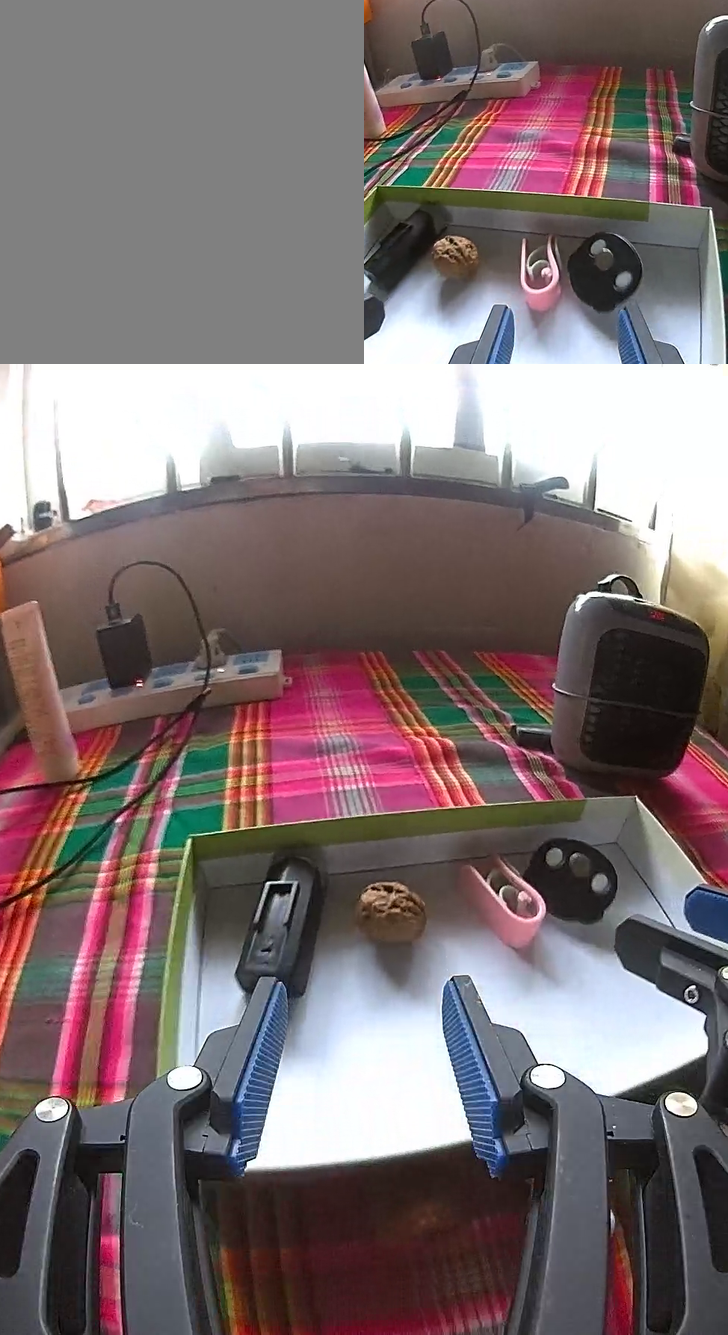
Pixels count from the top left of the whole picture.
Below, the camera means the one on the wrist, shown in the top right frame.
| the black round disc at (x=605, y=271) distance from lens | 18.2 centimetres |
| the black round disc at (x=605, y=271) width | 4.1 centimetres |
